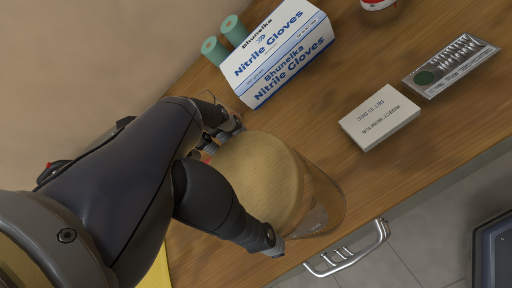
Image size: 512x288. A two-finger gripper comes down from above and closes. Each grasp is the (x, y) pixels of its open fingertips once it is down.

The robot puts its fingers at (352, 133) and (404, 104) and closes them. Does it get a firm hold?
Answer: No

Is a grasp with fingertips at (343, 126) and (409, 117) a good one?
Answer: No

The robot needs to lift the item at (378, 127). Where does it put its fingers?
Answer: [[359, 103], [398, 138]]

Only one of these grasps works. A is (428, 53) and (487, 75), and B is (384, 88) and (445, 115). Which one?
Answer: A

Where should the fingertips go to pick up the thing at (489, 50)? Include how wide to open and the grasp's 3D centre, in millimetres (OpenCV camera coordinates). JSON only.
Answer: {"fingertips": [[424, 57], [471, 84]], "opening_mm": 74, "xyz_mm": [271, -105, 310]}

